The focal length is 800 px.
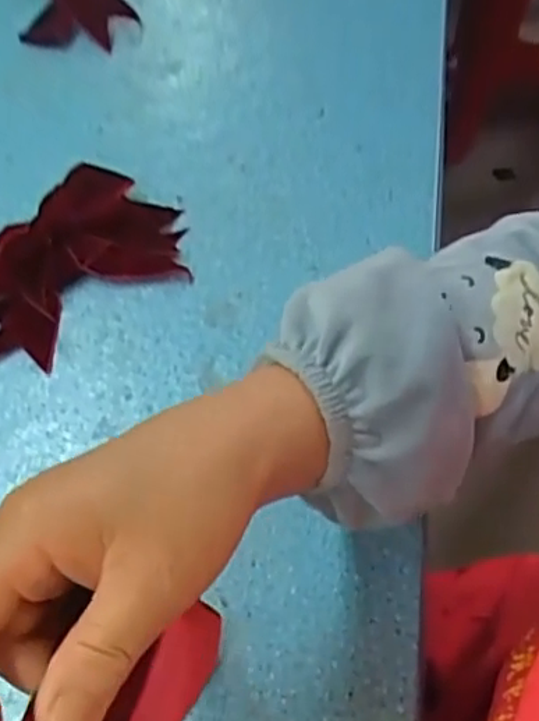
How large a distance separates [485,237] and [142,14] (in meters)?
0.42

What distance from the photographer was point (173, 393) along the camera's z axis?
1.476 feet

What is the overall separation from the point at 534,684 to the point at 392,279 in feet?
0.54

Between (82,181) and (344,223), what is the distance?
167 millimetres

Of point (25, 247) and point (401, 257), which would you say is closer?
point (401, 257)

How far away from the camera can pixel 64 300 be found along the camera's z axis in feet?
1.62

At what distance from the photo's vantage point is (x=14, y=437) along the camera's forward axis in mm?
438

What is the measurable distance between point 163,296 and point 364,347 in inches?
9.16

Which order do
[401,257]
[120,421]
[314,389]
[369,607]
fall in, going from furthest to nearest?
[120,421] → [369,607] → [401,257] → [314,389]

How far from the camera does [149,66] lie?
2.082 feet

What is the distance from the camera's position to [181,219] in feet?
1.73

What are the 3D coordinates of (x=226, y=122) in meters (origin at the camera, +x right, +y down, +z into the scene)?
(-0.030, -0.167, 0.591)

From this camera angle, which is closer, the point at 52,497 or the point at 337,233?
the point at 52,497

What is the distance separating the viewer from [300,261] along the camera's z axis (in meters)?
0.50

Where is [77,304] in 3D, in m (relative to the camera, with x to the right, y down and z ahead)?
(-0.116, -0.033, 0.492)

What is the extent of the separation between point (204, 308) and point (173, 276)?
3.3 centimetres

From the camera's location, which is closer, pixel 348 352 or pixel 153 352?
pixel 348 352

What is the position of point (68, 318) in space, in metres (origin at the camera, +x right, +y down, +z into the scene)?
(-0.120, -0.024, 0.487)

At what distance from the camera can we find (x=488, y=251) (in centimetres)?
34.2

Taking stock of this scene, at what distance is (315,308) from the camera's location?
31.0 cm

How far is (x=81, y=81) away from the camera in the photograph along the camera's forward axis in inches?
24.07

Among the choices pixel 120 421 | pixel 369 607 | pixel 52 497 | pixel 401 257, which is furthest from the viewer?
pixel 120 421
